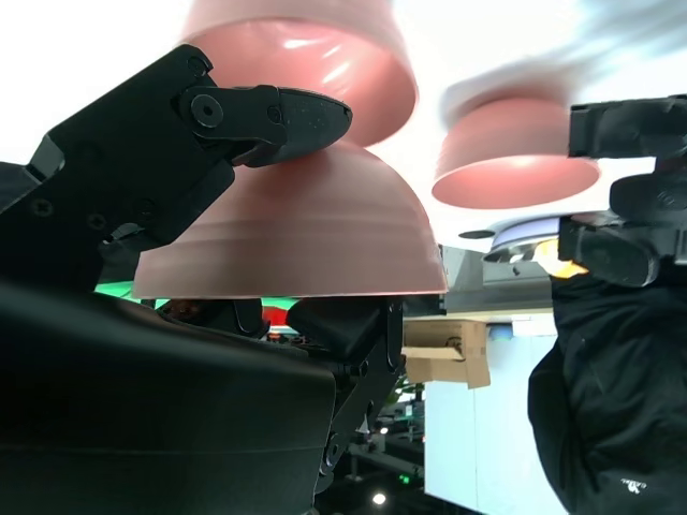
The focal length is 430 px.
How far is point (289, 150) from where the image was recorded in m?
0.104

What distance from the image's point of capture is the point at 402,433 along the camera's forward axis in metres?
5.355

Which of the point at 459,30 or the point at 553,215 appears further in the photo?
the point at 553,215

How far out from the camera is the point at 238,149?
90mm

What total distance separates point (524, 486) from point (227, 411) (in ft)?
7.378

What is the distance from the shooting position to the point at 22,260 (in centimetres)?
6.4

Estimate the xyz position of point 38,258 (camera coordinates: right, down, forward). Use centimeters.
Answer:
(-4.8, 0.0, 6.5)

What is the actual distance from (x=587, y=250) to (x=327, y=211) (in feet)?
0.552

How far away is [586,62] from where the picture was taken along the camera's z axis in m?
0.269

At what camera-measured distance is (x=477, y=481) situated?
6.841 feet

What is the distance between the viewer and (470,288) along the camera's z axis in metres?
1.908

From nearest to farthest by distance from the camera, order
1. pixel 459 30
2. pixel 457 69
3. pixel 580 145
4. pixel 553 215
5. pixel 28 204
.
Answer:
pixel 28 204
pixel 580 145
pixel 459 30
pixel 457 69
pixel 553 215

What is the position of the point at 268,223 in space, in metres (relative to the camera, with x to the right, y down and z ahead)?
(-0.020, -0.009, 0.110)

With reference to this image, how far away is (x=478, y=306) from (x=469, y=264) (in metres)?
0.190

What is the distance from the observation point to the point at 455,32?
24.4 centimetres

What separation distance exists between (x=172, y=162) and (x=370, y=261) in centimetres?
5.6

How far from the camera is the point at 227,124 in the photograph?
0.279 ft

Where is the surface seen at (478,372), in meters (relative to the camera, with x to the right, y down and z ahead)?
(0.596, 0.512, 1.912)

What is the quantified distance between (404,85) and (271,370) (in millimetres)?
164

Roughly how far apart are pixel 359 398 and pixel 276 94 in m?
0.083

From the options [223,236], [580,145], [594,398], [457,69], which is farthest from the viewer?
[594,398]

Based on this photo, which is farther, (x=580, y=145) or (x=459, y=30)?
(x=459, y=30)

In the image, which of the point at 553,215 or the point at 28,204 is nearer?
the point at 28,204
